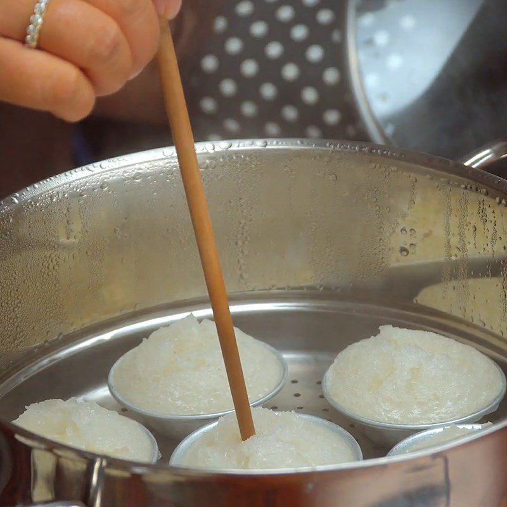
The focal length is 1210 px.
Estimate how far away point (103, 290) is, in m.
0.631
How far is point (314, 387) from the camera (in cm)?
60.2
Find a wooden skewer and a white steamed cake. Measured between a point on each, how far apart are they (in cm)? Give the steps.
Wooden skewer: pixel (202, 224), depth: about 46.6 cm
White steamed cake: pixel (268, 444), depth: about 48.8 cm
Difference across the image: about 9.2 cm
Depth difference = 48.8 - 46.6 = 2.2 cm
Straight-line distance = sqrt(difference across the image^2 + depth difference^2) = sqrt(9.2^2 + 2.2^2) = 9.5 cm
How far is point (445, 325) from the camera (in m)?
0.622
